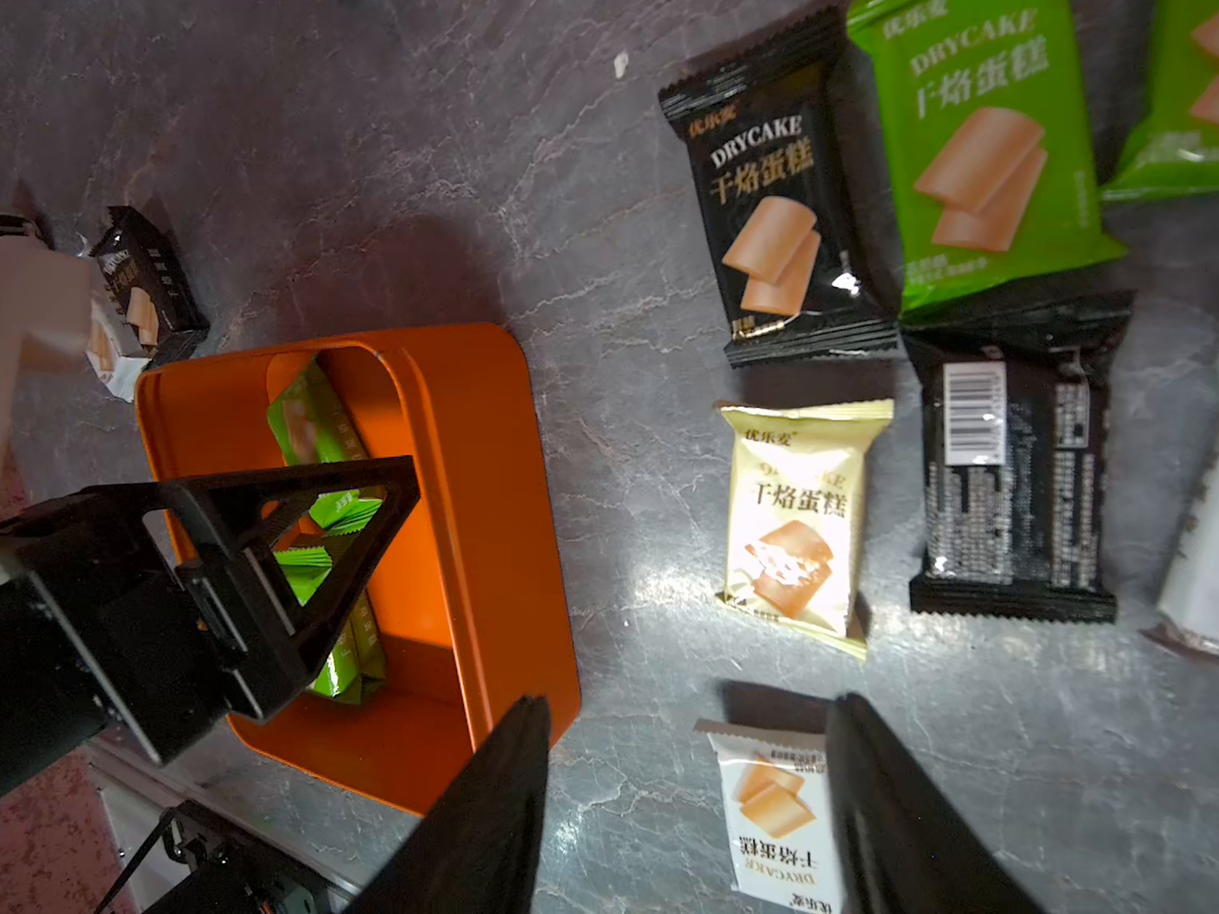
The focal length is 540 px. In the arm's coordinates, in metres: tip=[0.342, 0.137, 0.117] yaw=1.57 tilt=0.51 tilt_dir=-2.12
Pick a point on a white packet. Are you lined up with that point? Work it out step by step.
White packet: pixel (767, 811)
Spot straight below the gripper: (805, 536)
Offset right in the image: about -0.009 m
Offset up in the image: about -0.108 m
Image right, in the arm's axes = (cos(yaw), sin(yaw)) = (cos(1.57), sin(1.57)) = (0.001, 1.000)
Image up, in the arm's axes = (-sin(yaw), cos(yaw)) = (-1.000, 0.001)
Move = offset right * image right + offset up * image up = -0.009 * (0.001, 1.000) + (-0.108) * (-1.000, 0.001) = (0.108, -0.009) m
Goal = tip + move = (0.342, 0.137) + (0.108, -0.009) = (0.450, 0.128) m
Length of the move = sqrt(0.108^2 + (-0.009)^2) = 0.108 m
Lined up (within 0.02 m)? 0.108 >= 0.02, so no
